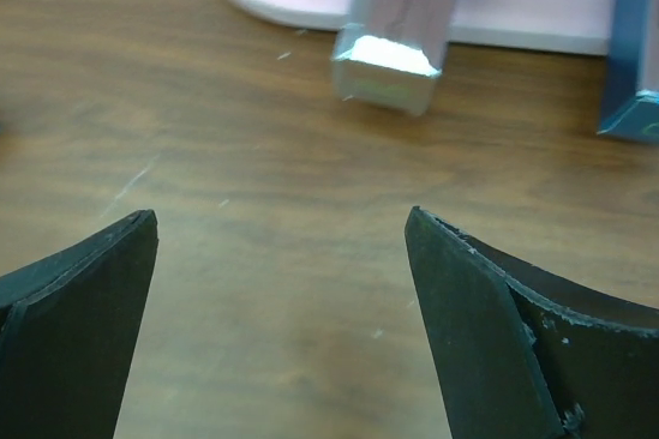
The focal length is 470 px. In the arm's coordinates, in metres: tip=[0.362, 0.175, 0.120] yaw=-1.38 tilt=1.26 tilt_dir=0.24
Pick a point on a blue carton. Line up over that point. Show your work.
Blue carton: pixel (630, 96)
Going straight down, the gripper lands at: (314, 271)
Offset right in the picture ≈ 0.138 m
Offset up in the picture ≈ 0.057 m
Picture right, in the arm's axes = (cos(yaw), sin(yaw)) = (cos(-1.38), sin(-1.38)) = (0.190, -0.982)
Picture up, in the arm's axes = (-sin(yaw), cos(yaw)) = (0.982, 0.190)
Move = offset right × picture right + offset up × picture up = 0.138 × (0.190, -0.982) + 0.057 × (0.982, 0.190) = (0.082, -0.125) m
Goal = tip + move = (0.362, 0.175) + (0.082, -0.125) = (0.444, 0.050) m
Length of the move = √(0.082² + (-0.125)²) = 0.149 m
Lined up already (within 0.02 m)? 0.149 ≥ 0.02, so no
